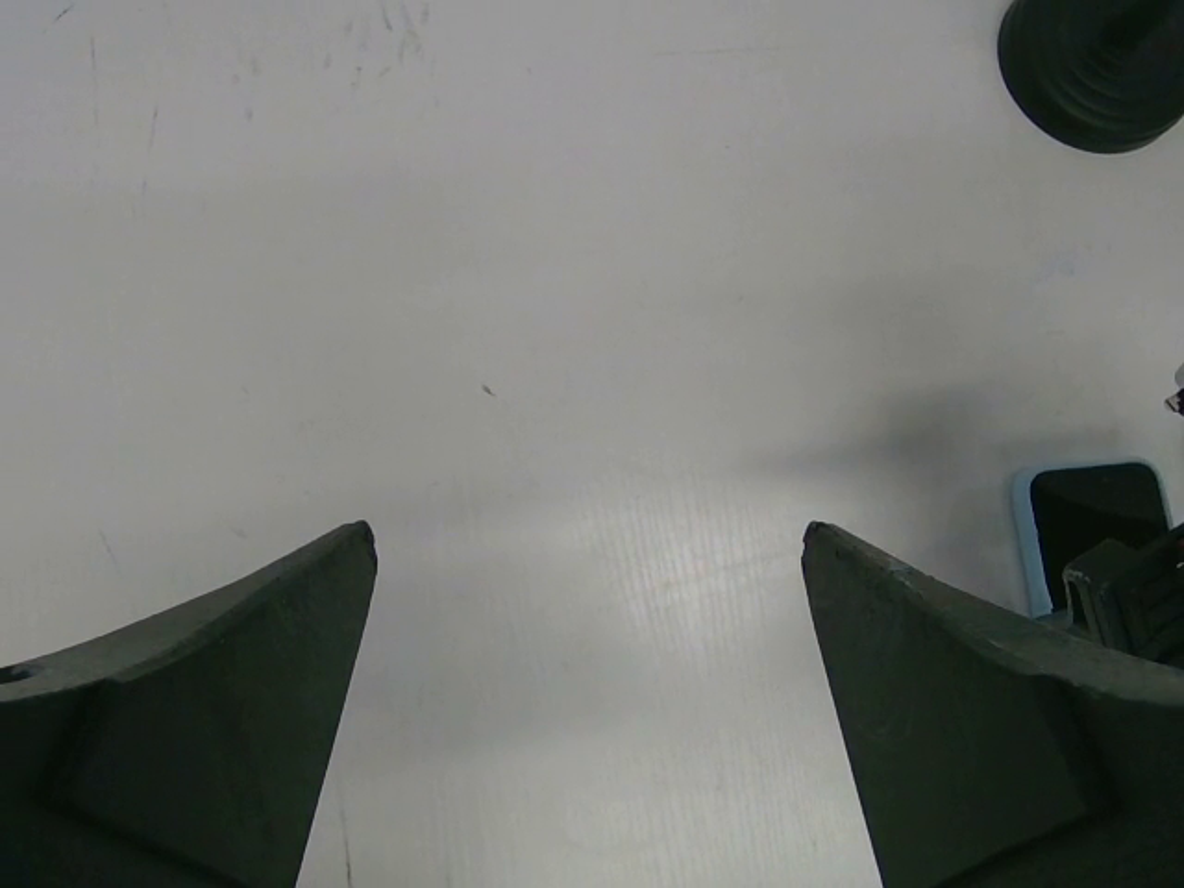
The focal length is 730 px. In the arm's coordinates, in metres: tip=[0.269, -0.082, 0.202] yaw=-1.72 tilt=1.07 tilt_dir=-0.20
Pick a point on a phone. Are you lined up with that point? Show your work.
Phone: at (1070, 507)
Going straight down, the gripper lands at: (556, 567)
Offset right in the picture ≈ 0.255 m
Offset up in the picture ≈ 0.028 m
Picture right, in the arm's axes = (cos(yaw), sin(yaw)) = (cos(-1.72), sin(-1.72)) = (-0.149, -0.989)
Picture up, in the arm's axes = (-sin(yaw), cos(yaw)) = (0.989, -0.149)
Move = offset right · picture right + offset up · picture up = 0.255 · (-0.149, -0.989) + 0.028 · (0.989, -0.149) = (-0.010, -0.256) m
Target = tip + move = (0.269, -0.082) + (-0.010, -0.256) = (0.259, -0.338) m
Distance to move = √((-0.010)² + (-0.256)²) = 0.256 m
Lined up (within 0.02 m)? 0.256 ≥ 0.02, so no
